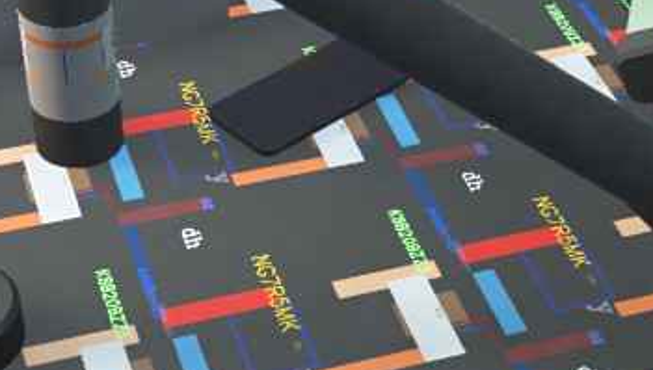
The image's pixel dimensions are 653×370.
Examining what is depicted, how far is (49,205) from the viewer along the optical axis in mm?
1189

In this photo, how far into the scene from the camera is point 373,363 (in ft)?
3.527

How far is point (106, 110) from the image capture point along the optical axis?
120.1cm

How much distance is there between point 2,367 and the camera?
1.066 m

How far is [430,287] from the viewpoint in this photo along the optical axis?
1.127 meters

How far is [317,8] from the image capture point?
3.040 feet

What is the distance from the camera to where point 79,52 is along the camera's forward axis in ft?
3.804

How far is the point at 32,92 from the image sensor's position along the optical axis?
119.3 cm
